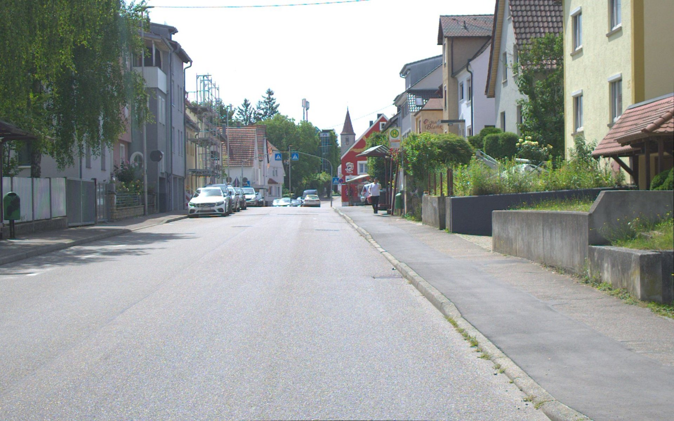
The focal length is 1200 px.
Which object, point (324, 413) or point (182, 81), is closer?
point (324, 413)

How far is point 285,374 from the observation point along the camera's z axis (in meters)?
9.23

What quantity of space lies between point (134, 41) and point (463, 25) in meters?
37.1

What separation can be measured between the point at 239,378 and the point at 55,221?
2890cm

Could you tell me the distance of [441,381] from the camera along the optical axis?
9090 millimetres

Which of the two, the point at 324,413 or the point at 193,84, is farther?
the point at 193,84

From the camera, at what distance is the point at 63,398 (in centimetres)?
828

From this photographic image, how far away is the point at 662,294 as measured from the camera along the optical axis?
1353cm

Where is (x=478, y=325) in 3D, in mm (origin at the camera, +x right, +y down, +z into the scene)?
(1468, 1207, 12261)

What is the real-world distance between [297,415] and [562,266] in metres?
11.5

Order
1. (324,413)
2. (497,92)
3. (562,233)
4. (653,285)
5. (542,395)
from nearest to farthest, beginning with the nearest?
(324,413) < (542,395) < (653,285) < (562,233) < (497,92)

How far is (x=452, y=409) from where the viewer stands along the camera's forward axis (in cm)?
802

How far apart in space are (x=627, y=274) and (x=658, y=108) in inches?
629

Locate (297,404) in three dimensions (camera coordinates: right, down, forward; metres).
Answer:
(-0.25, 1.33, 8.09)

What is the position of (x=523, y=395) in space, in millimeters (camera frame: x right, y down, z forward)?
(1339, 1334, 8536)

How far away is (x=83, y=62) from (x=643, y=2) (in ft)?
52.2

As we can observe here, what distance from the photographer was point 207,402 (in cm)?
825

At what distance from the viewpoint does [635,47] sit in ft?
116

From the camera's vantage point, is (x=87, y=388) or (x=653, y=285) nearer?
(x=87, y=388)

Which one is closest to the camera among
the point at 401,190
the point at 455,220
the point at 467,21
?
the point at 455,220

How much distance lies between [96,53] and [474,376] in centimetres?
3105

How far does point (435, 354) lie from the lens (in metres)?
10.5

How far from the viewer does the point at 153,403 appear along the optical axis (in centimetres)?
820
